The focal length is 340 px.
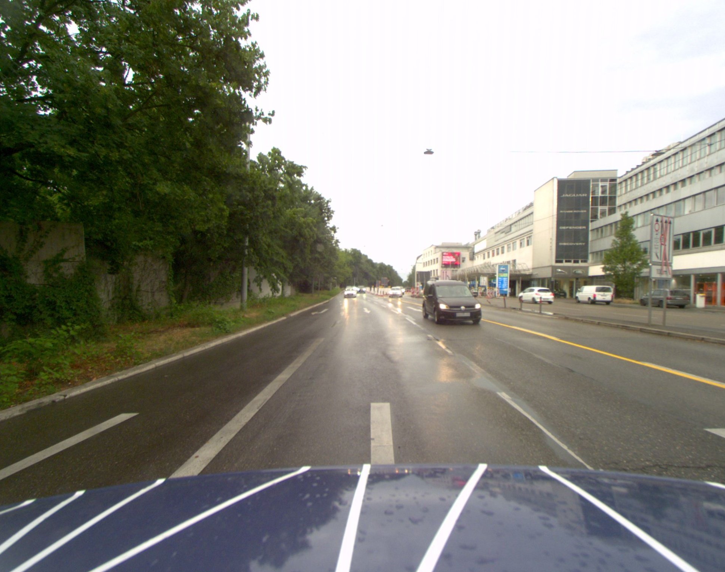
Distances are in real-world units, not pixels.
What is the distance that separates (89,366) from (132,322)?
6.25 meters

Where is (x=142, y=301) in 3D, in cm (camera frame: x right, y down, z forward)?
(-836, 61, 1315)

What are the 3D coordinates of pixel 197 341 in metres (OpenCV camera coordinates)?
(-5.02, 1.71, 10.48)

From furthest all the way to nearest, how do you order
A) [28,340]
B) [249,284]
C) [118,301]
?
[249,284] > [118,301] > [28,340]

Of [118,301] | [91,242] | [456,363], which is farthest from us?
[118,301]

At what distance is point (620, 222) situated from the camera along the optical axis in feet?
127

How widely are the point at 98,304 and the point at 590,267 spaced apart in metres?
60.7

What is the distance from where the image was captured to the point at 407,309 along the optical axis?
23.4m

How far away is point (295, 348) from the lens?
9774mm

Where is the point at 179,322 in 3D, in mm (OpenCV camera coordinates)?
(-6629, 1349, 12497)

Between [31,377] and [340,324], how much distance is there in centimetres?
1065

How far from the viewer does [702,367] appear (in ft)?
21.4

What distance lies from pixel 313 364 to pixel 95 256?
932 centimetres

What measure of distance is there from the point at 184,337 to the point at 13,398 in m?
5.51

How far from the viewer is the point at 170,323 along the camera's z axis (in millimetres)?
12292

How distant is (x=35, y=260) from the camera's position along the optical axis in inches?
330

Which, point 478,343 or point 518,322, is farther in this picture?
point 518,322

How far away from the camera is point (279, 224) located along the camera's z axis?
83.0ft

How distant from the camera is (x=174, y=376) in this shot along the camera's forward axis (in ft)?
23.5

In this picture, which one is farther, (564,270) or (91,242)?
(564,270)

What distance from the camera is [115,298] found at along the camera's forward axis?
12354 mm

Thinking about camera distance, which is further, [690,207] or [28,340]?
[690,207]

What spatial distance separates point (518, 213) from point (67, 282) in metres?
76.0
